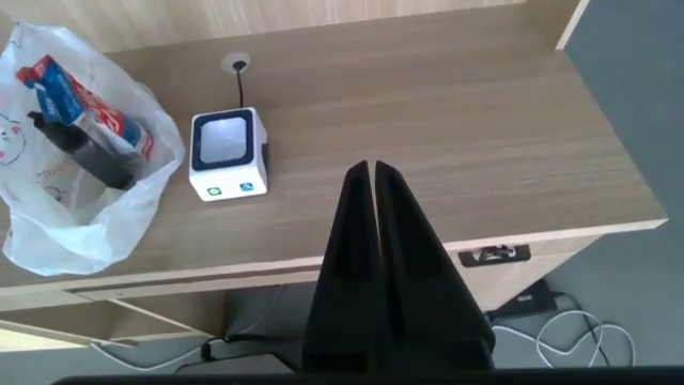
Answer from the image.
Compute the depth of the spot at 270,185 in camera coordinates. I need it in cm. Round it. 51 centimeters.
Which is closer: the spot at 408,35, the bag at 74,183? The bag at 74,183.
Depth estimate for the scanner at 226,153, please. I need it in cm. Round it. 47 centimeters.
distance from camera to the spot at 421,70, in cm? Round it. 61 centimeters.
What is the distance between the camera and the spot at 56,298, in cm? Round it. 56 centimeters.
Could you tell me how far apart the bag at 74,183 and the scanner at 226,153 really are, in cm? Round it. 26 centimeters.
